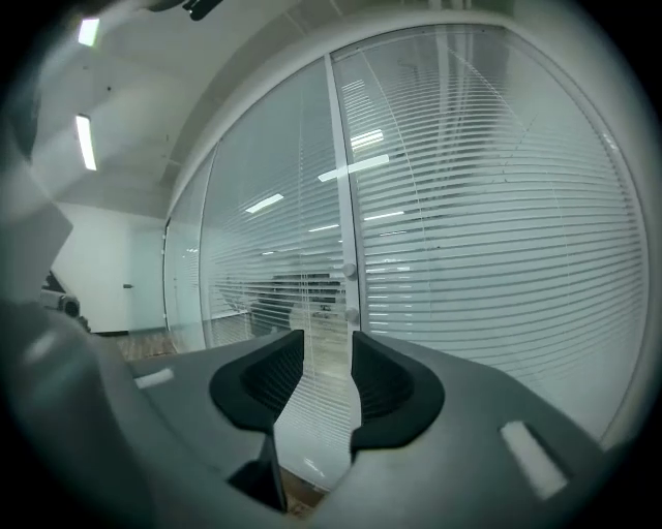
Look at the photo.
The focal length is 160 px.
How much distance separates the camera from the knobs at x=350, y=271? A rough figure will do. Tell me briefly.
It's 0.36 meters away.
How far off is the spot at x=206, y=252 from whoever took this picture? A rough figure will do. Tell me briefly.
The depth is 0.77 meters.
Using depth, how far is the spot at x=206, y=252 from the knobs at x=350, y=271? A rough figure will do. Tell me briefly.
Approximately 0.89 meters.
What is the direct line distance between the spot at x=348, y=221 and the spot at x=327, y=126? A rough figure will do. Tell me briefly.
0.35 meters
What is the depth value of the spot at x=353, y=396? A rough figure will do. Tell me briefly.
Around 0.34 meters.
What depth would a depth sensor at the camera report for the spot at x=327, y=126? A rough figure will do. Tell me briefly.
Looks like 0.41 meters.
